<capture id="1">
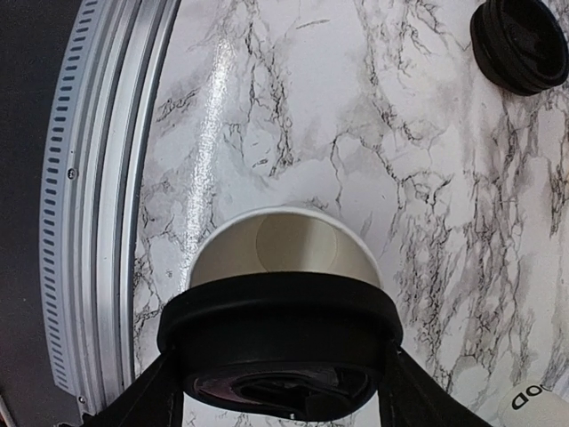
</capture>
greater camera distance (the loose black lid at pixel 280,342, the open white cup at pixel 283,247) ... the open white cup
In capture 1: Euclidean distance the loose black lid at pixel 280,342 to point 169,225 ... 7.8 in
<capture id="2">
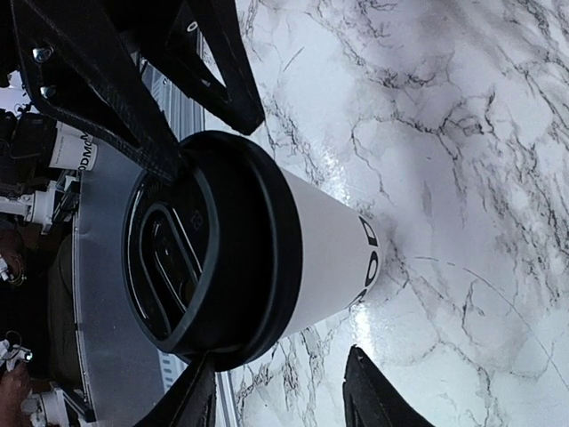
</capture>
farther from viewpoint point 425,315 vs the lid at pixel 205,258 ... point 425,315
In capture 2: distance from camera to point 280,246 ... 3.2 in
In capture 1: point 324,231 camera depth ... 8.9 in
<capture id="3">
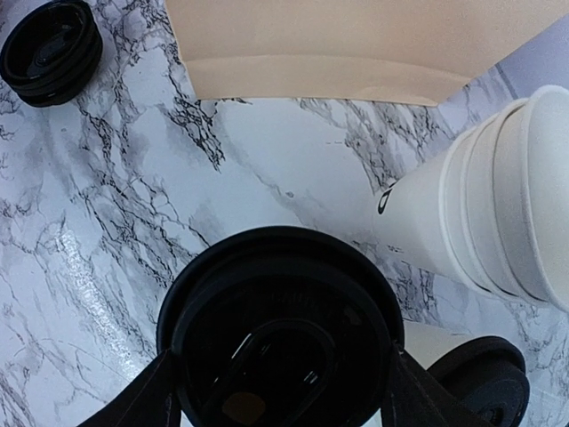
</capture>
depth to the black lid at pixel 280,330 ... 3.5 in
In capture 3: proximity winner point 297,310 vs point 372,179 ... point 297,310
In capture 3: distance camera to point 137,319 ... 8.1 in
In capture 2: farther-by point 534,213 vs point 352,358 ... 1.4 in
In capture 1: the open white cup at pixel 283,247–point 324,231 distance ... 1.3 in
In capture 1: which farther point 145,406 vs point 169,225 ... point 169,225
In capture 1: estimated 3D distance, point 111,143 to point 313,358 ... 10.1 in
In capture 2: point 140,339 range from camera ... 14.0 in
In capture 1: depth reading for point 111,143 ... 9.6 in
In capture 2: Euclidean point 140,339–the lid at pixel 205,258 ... 14.0 in
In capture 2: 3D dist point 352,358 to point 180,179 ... 3.0 in
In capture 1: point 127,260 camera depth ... 9.9 in
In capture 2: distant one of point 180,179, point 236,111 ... point 236,111
